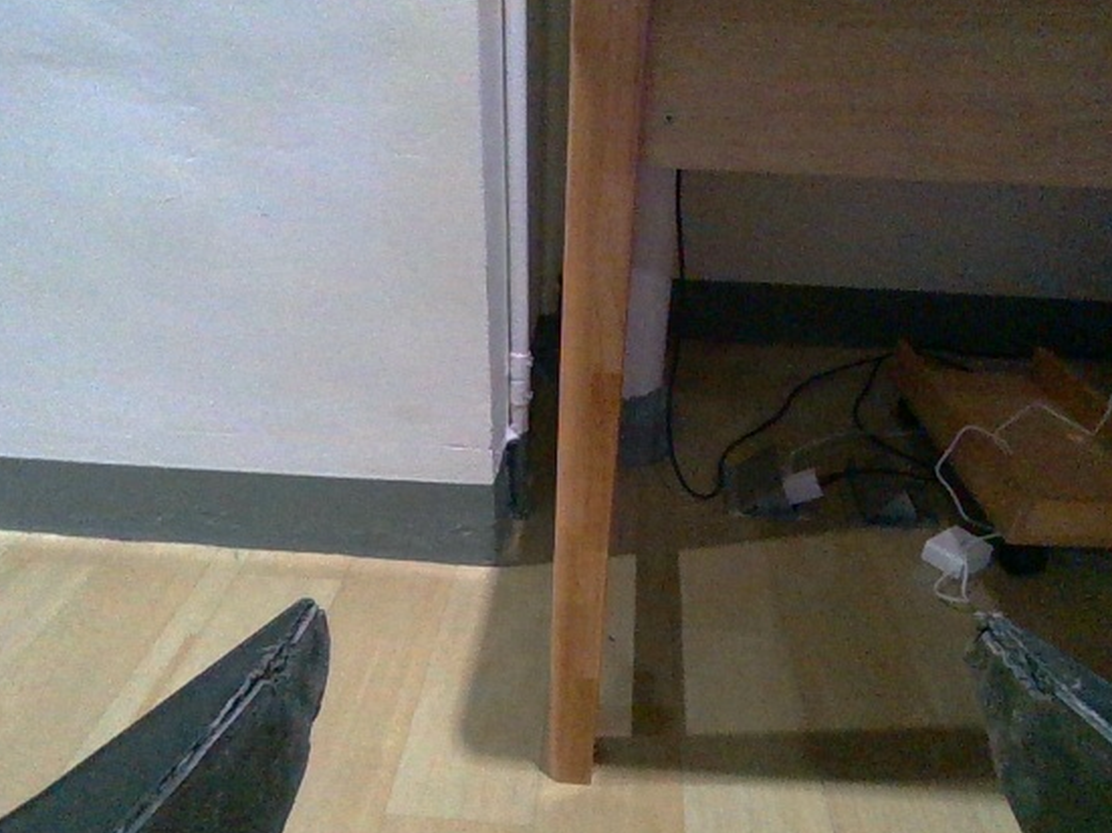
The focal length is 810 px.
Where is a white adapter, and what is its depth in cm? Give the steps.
Position in the image: (953, 547)
Endpoints: (930, 538), (983, 567)
Size in the image = sqrt((983 - 930)^2 + (567 - 538)^2) = 60 px
True size: about 6.8 cm
Depth = focal length * true size / size in the image = 810 * 6.8 / 60 = 91.8 cm
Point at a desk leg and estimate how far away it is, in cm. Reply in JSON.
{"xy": [600, 204], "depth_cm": 42.3}
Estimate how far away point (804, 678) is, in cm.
79.7
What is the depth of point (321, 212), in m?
0.707
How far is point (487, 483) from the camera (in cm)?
86.5
